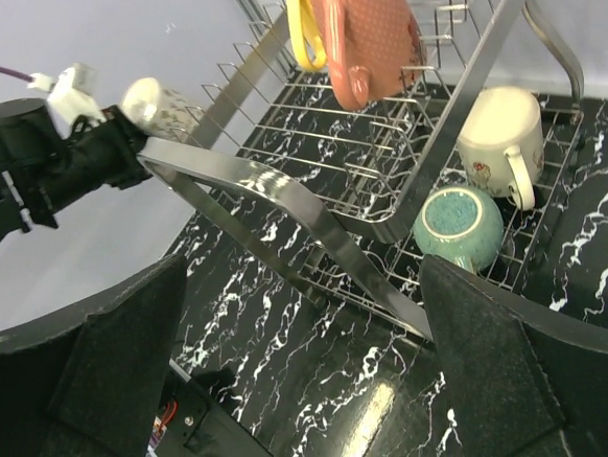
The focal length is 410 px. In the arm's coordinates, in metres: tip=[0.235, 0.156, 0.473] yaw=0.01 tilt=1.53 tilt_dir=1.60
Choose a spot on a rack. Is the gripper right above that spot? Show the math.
Rack: pixel (367, 222)
Spot straight below the gripper: (477, 439)
Offset right in the picture ≈ 0.001 m
Offset up in the picture ≈ 0.074 m
Picture right, in the arm's axes = (cos(yaw), sin(yaw)) = (cos(0.01), sin(0.01)) = (1.000, 0.010)
Picture up, in the arm's axes = (-sin(yaw), cos(yaw)) = (-0.010, 1.000)
Move = offset right × picture right + offset up × picture up = 0.001 × (1.000, 0.010) + 0.074 × (-0.010, 1.000) = (0.000, 0.074) m
New position = tip + move = (0.235, 0.156) + (0.000, 0.074) = (0.235, 0.230) m
Length of the move = √(0.000² + 0.074²) = 0.074 m
Lined up (within 0.02 m)? 0.074 ≥ 0.02, so no
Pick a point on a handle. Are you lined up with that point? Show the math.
Handle: pixel (522, 190)
Spot straight below the gripper: (477, 439)
Offset right in the picture ≈ 0.126 m
Offset up in the picture ≈ 0.237 m
Picture right, in the arm's axes = (cos(yaw), sin(yaw)) = (cos(0.01), sin(0.01)) = (1.000, 0.010)
Picture up, in the arm's axes = (-sin(yaw), cos(yaw)) = (-0.010, 1.000)
Move = offset right × picture right + offset up × picture up = 0.126 × (1.000, 0.010) + 0.237 × (-0.010, 1.000) = (0.124, 0.238) m
New position = tip + move = (0.235, 0.156) + (0.124, 0.238) = (0.359, 0.394) m
Length of the move = √(0.124² + 0.238²) = 0.268 m
Lined up (within 0.02 m)? 0.268 ≥ 0.02, so no
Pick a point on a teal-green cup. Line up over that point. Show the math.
Teal-green cup: pixel (457, 227)
Spot straight below the gripper: (477, 439)
Offset right in the picture ≈ 0.044 m, after correcting for the viewing angle (in raw pixels, the point is left of the landing spot)
Offset up in the picture ≈ 0.201 m
Picture right, in the arm's axes = (cos(yaw), sin(yaw)) = (cos(0.01), sin(0.01)) = (1.000, 0.010)
Picture up, in the arm's axes = (-sin(yaw), cos(yaw)) = (-0.010, 1.000)
Move = offset right × picture right + offset up × picture up = 0.044 × (1.000, 0.010) + 0.201 × (-0.010, 1.000) = (0.042, 0.201) m
New position = tip + move = (0.235, 0.156) + (0.042, 0.201) = (0.277, 0.357) m
Length of the move = √(0.042² + 0.201²) = 0.205 m
Already lined up (within 0.02 m)? 0.205 ≥ 0.02, so no
